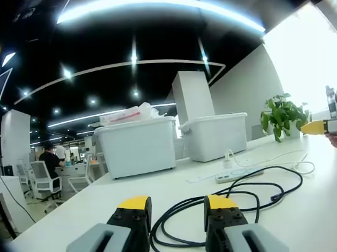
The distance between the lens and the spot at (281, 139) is 69.4 centimetres.
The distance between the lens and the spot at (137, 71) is 333.4 centimetres.
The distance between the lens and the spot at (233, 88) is 327.2 centimetres.
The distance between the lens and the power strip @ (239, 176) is 30.5 centimetres.
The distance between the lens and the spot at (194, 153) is 75.4 centimetres.
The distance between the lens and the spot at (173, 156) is 68.5 centimetres.
